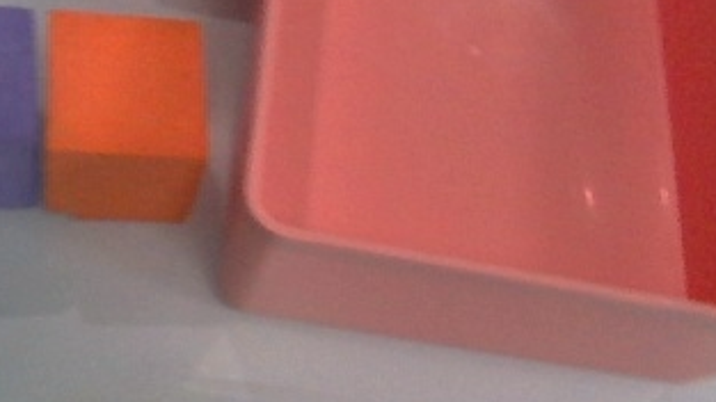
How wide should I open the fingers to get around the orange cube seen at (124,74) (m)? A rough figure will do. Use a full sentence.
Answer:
The orange cube seen at (124,74) is approximately 0.06 meters in width.
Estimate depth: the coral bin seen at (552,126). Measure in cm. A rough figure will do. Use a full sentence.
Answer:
From where the picture was taken, the coral bin seen at (552,126) is about 46 centimeters away.
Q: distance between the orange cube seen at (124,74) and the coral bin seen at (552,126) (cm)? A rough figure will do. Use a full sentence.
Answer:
The Euclidean distance from the orange cube seen at (124,74) to the coral bin seen at (552,126) measures 23 centimeters.
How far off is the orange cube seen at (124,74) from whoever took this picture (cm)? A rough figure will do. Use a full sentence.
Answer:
From where the picture was taken, the orange cube seen at (124,74) is about 34 centimeters away.
